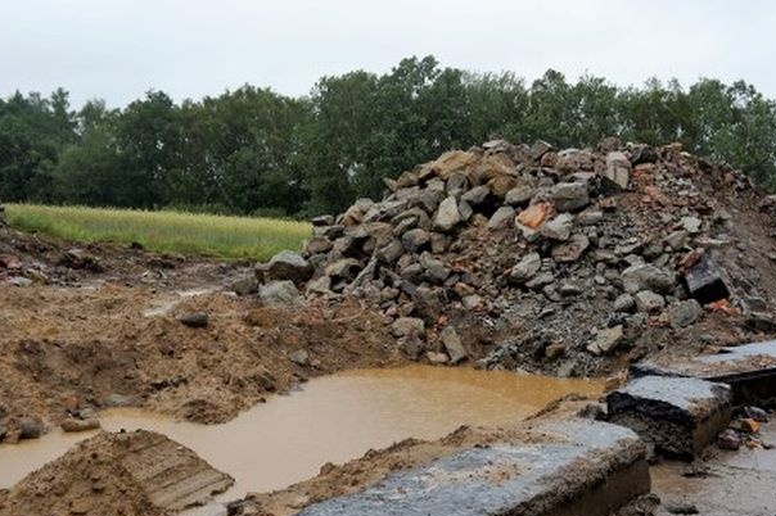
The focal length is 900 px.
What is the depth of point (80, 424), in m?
6.496
